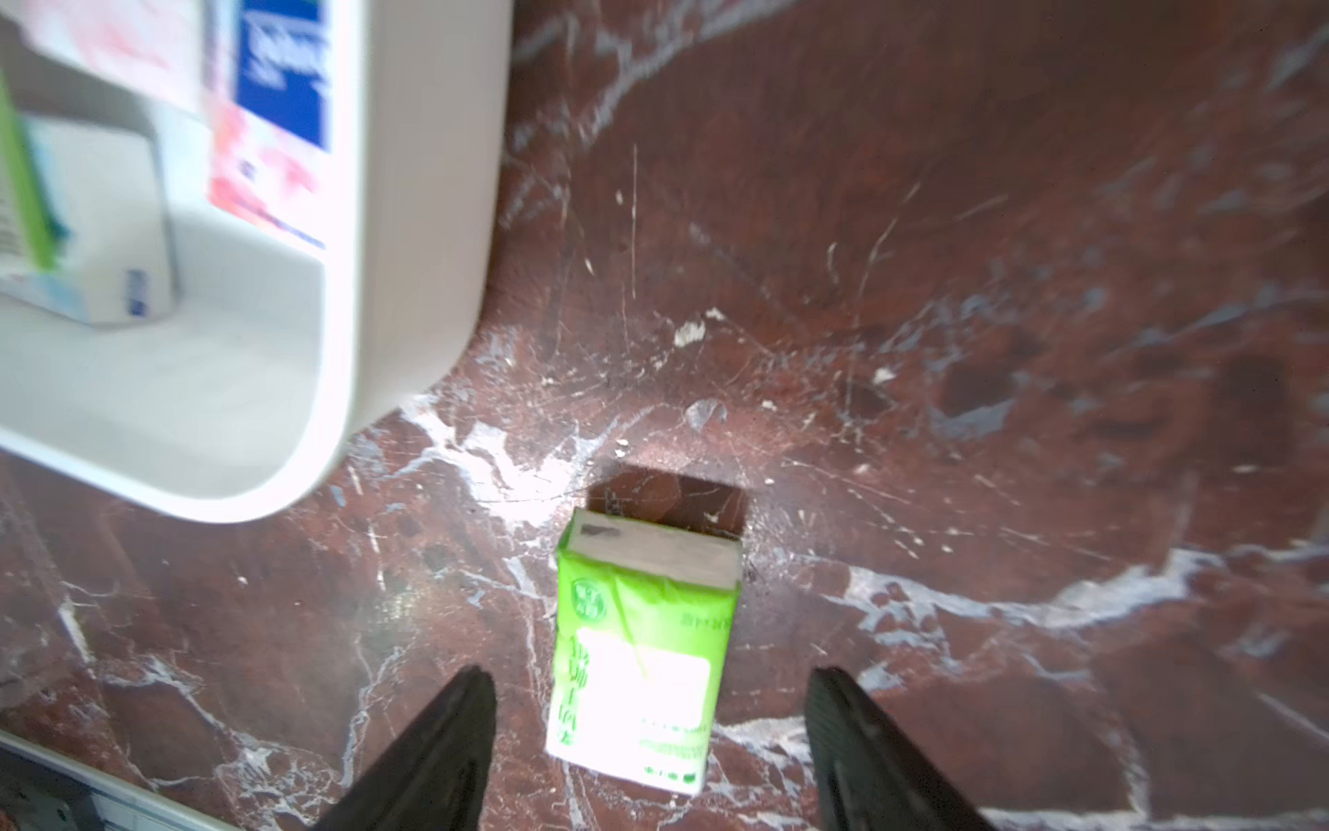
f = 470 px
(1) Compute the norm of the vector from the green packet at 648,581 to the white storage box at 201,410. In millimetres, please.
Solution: Approximately 125 mm.
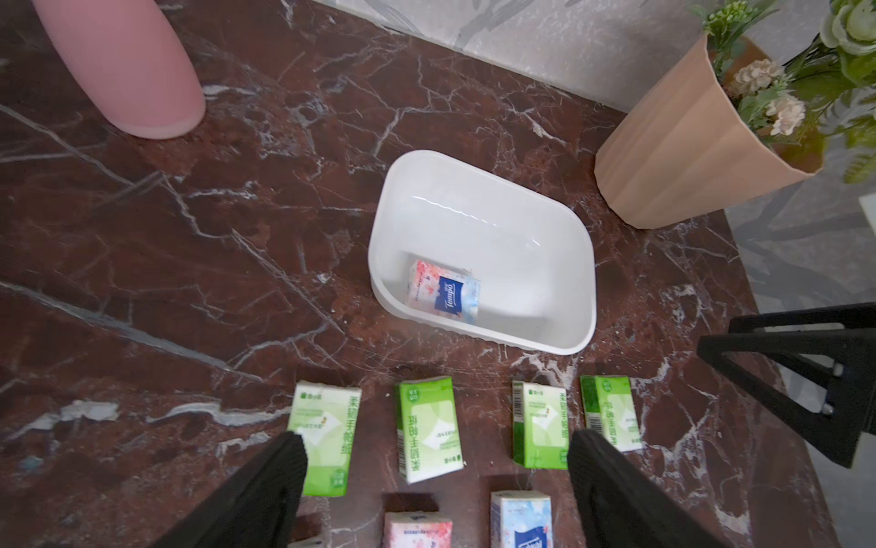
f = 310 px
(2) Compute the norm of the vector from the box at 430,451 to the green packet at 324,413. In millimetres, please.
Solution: Approximately 95 mm.
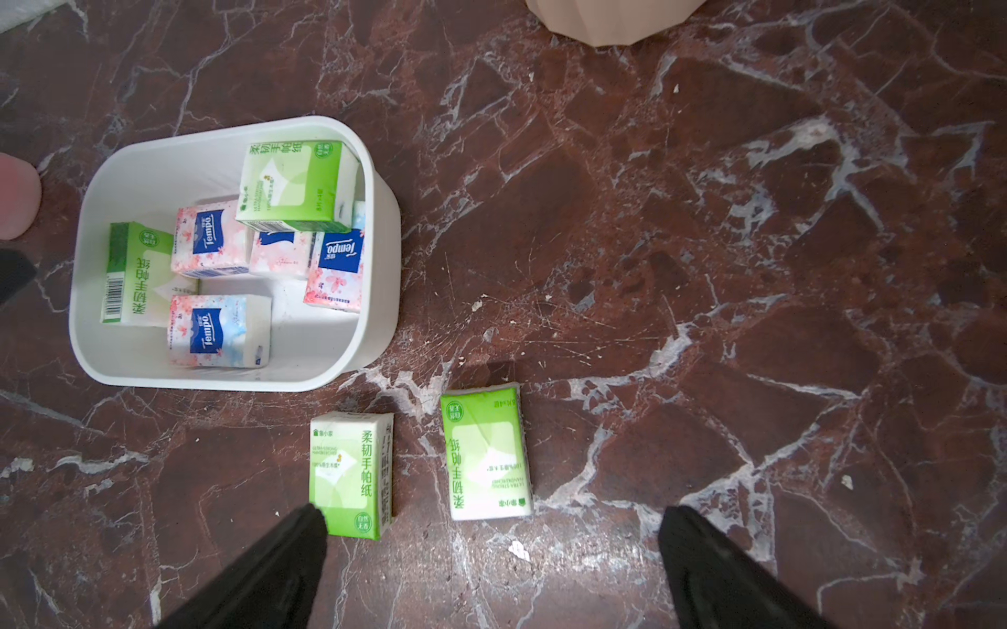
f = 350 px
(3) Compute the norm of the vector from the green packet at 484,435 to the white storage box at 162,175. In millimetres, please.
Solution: Approximately 322 mm.
